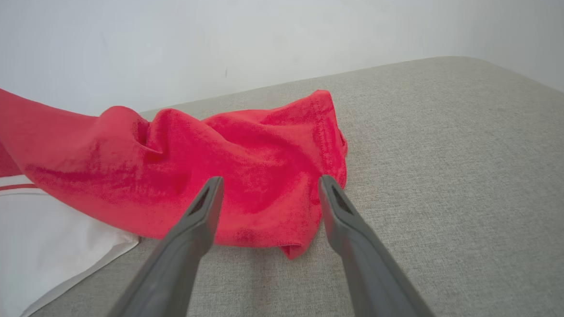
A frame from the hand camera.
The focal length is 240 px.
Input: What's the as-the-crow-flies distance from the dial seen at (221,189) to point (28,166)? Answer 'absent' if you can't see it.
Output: absent
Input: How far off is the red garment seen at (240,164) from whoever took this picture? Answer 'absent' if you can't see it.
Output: ~0.196m
